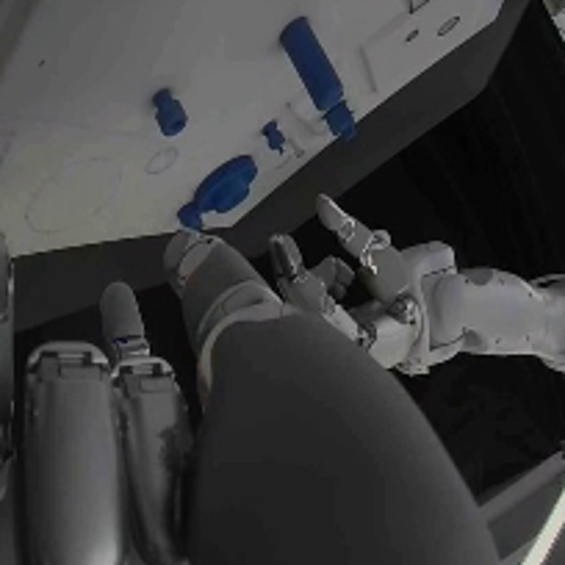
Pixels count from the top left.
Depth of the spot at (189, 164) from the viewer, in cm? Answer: around 26.9cm
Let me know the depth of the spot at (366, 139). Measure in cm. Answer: around 54.2cm
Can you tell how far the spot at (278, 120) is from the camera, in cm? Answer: around 30.1cm
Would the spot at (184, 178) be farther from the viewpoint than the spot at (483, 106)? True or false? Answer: false
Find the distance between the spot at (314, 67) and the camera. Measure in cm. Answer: around 17.2cm
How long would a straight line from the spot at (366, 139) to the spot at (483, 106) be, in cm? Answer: around 110.4cm
